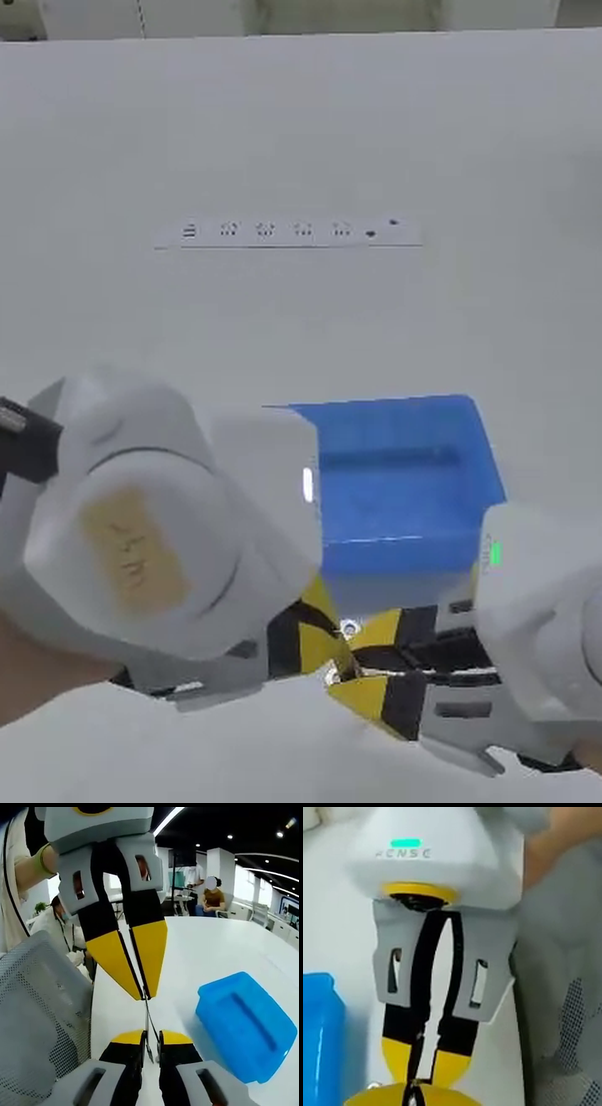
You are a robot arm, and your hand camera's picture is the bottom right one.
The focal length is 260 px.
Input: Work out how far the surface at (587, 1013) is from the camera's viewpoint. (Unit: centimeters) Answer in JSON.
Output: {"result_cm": 23.5}
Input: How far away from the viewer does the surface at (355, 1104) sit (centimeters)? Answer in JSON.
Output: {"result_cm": 7.5}
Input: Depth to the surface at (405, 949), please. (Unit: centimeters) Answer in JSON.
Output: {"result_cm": 14.6}
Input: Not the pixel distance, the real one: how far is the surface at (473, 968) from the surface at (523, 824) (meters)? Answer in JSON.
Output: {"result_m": 0.080}
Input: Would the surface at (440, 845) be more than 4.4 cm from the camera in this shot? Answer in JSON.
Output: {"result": true}
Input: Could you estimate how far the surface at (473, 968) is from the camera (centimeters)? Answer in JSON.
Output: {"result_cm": 13.8}
